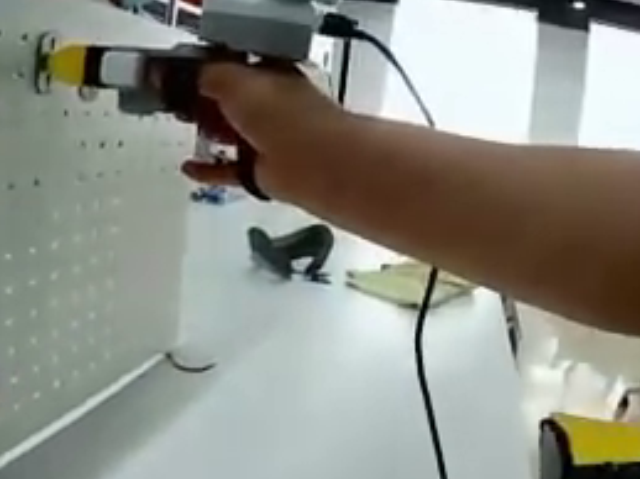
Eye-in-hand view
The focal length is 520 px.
Find which of the point at (21, 287) and the point at (517, 117) lies farther from the camera. Answer in a sentence.
=> Of the point at (21, 287) and the point at (517, 117), the more remote from the camera is the point at (517, 117).
Say the depth of the point at (40, 174). Answer in a sentence.
=> The camera sees the point at (40, 174) at a depth of 338 mm.
Report the depth value at the point at (495, 245). Answer in a sentence.
=> The point at (495, 245) lies at roughly 226 mm from the camera.
What is the distance between the camera and the point at (45, 334)? Answer in a sentence.
=> The range from the camera to the point at (45, 334) is 378 mm.
Give me the range from the camera to the point at (337, 359). Answer in a sentence.
=> The point at (337, 359) sits 672 mm from the camera.
Guess how far the point at (505, 346) is from the lens. Answer in a sentence.
=> From the lens, the point at (505, 346) is about 776 mm away.
How far is the point at (495, 245) from the point at (40, 174)? Answer in a sentence.
=> The Euclidean distance from the point at (495, 245) to the point at (40, 174) measures 306 mm.
